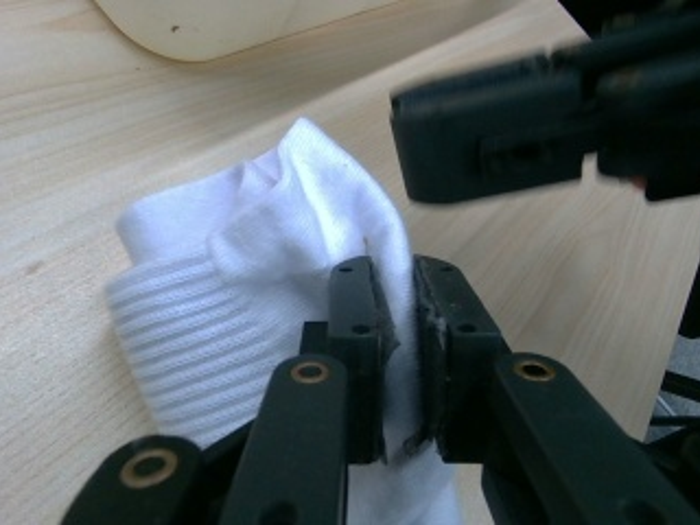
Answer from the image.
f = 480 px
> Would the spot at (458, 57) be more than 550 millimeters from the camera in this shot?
no
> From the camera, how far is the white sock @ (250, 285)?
That's 89 millimeters.
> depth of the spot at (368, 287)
It's 87 millimeters away.
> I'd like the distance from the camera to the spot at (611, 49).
Maybe 101 millimeters.
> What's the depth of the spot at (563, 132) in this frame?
96 millimeters, roughly.
